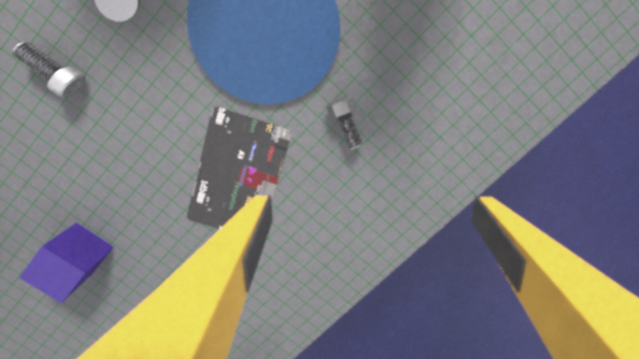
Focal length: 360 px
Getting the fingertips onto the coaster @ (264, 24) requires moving 6 centimeters left, 6 centimeters up and 11 centimeters forward.
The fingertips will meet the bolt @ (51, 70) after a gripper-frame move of 18 centimeters left, 4 centimeters up and 10 centimeters forward.
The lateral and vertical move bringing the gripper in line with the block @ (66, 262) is 19 centimeters left and 8 centimeters down.
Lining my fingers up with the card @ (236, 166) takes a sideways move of 8 centimeters left.
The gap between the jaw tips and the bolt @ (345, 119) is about 10 centimeters.
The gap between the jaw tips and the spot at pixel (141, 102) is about 18 centimeters.
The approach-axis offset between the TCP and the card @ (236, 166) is 11 centimeters.
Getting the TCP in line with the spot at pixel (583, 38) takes 14 centimeters right and 5 centimeters up.
